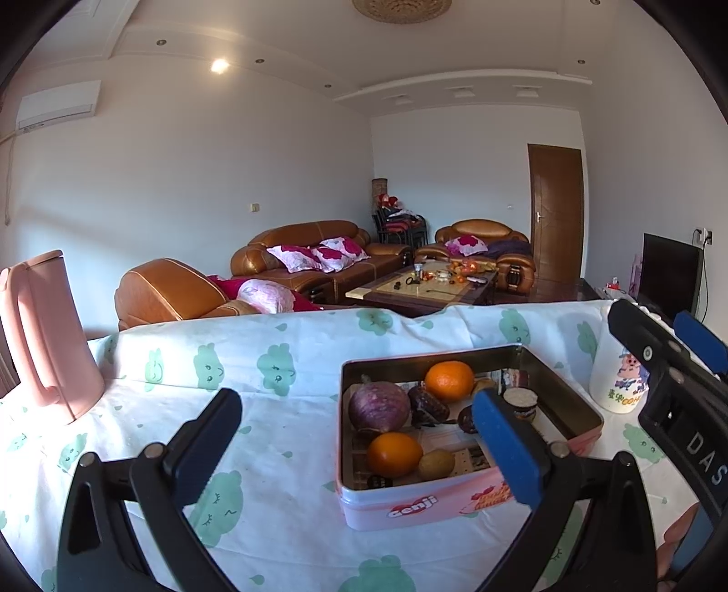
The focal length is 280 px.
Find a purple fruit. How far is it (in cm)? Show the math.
Position in the image: (377, 405)
Endpoints: (348, 407), (409, 407)
Size in pixels = 409 - 348 = 61 px
True size ≈ 4.9 cm
Depth = focal length · true size / size in pixels = 280 · 4.9 / 61 = 22.5 cm
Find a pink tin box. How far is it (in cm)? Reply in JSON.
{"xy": [375, 502], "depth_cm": 12.8}
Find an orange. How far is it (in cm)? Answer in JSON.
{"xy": [392, 453], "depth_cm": 17.4}
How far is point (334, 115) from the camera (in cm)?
340.3
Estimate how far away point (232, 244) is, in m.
2.540
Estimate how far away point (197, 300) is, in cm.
106.6
